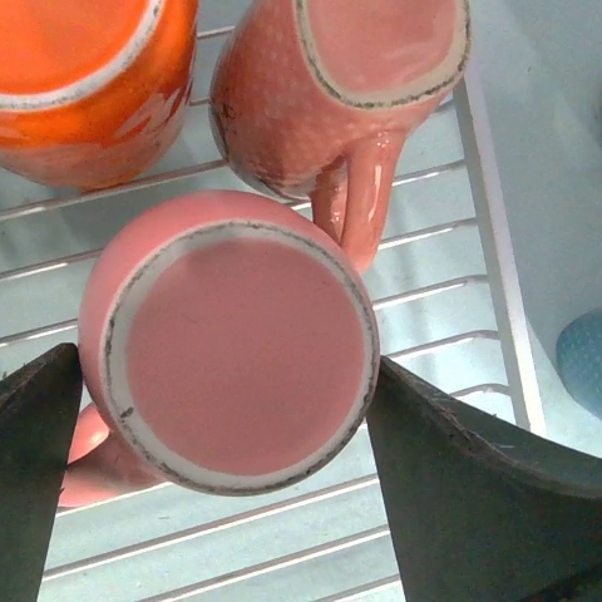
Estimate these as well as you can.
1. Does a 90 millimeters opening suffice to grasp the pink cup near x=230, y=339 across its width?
yes
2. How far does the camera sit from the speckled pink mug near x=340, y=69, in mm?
It's roughly 123 millimeters from the lens.
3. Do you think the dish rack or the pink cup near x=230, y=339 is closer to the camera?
The pink cup sits closer.
